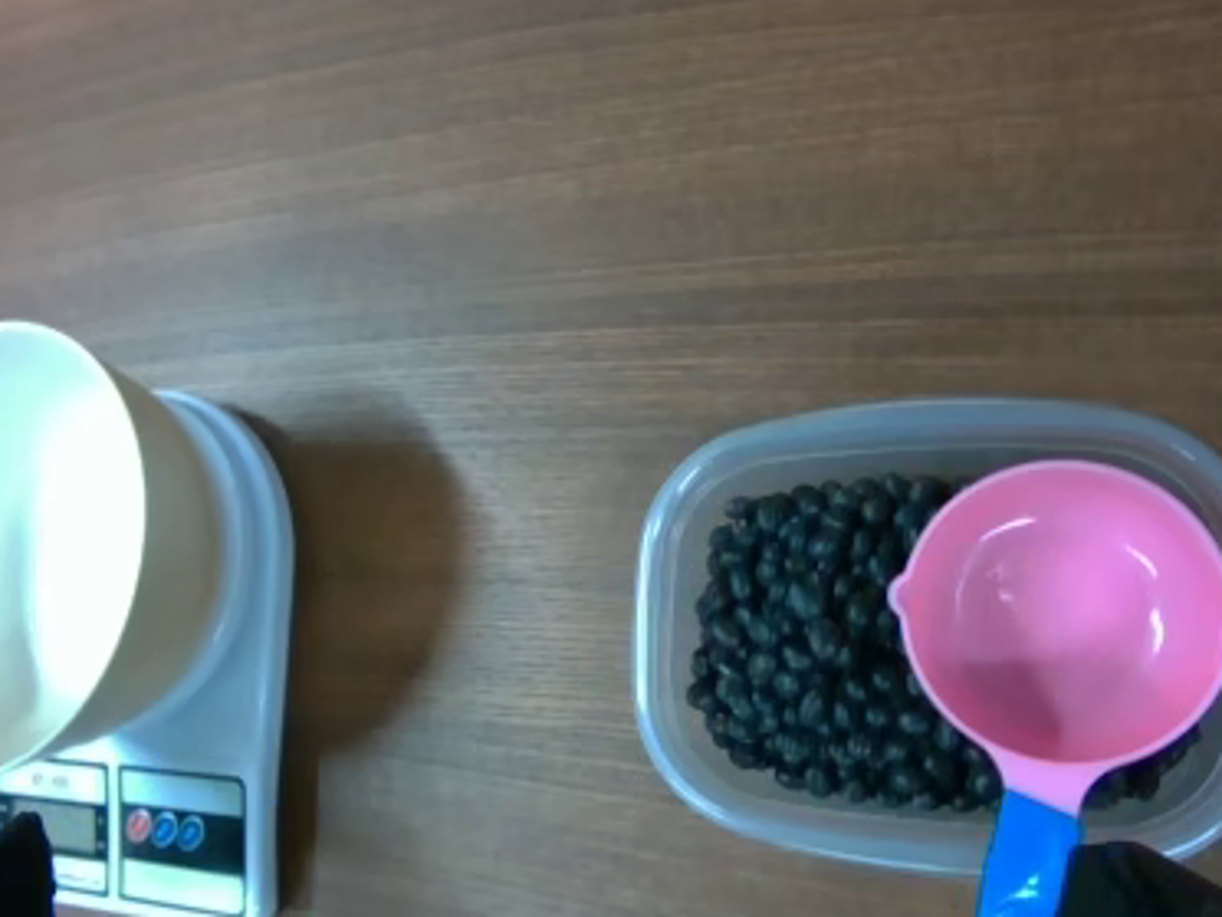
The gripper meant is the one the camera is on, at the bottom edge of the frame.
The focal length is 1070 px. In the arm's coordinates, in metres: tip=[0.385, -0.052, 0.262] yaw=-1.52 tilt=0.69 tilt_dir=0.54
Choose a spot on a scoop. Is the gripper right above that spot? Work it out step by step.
Scoop: at (1059, 596)
Spot straight below the gripper: (857, 755)
Gap right in the image ≈ 0.054 m
Gap up in the image ≈ 0.042 m
Image right, in the arm's axes = (cos(yaw), sin(yaw)) = (cos(-1.52), sin(-1.52)) = (0.051, -0.999)
Image up, in the arm's axes = (-sin(yaw), cos(yaw)) = (0.999, 0.051)
Move = gap right × image right + gap up × image up = 0.054 × (0.051, -0.999) + 0.042 × (0.999, 0.051) = (0.045, -0.052) m
Target = tip + move = (0.385, -0.052) + (0.045, -0.052) = (0.430, -0.104) m
Distance to move = √(0.045² + (-0.052)²) = 0.069 m
Lined up (within 0.02 m)? 0.069 ≥ 0.02, so no
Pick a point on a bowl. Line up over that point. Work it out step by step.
Bowl: at (957, 438)
Spot straight below the gripper: (857, 755)
Gap right in the image ≈ 0.031 m
Gap up in the image ≈ 0.085 m
Image right, in the arm's axes = (cos(yaw), sin(yaw)) = (cos(-1.52), sin(-1.52)) = (0.051, -0.999)
Image up, in the arm's axes = (-sin(yaw), cos(yaw)) = (0.999, 0.051)
Move = gap right × image right + gap up × image up = 0.031 × (0.051, -0.999) + 0.085 × (0.999, 0.051) = (0.086, -0.027) m
Target = tip + move = (0.385, -0.052) + (0.086, -0.027) = (0.471, -0.079) m
Distance to move = √(0.086² + (-0.027)²) = 0.090 m
Lined up before the move (within 0.02 m)? 0.090 ≥ 0.02, so no
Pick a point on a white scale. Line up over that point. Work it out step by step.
White scale: at (156, 800)
Spot straight below the gripper: (857, 755)
Gap right in the image ≈ -0.284 m
Gap up in the image ≈ -0.030 m
Image right, in the arm's axes = (cos(yaw), sin(yaw)) = (cos(-1.52), sin(-1.52)) = (0.051, -0.999)
Image up, in the arm's axes = (-sin(yaw), cos(yaw)) = (0.999, 0.051)
Move = gap right × image right + gap up × image up = -0.284 × (0.051, -0.999) + (-0.030) × (0.999, 0.051) = (-0.044, 0.282) m
Target = tip + move = (0.385, -0.052) + (-0.044, 0.282) = (0.341, 0.230) m
Distance to move = √((-0.044)² + 0.282²) = 0.285 m
Lined up before the move (within 0.02 m)? 0.285 ≥ 0.02, so no
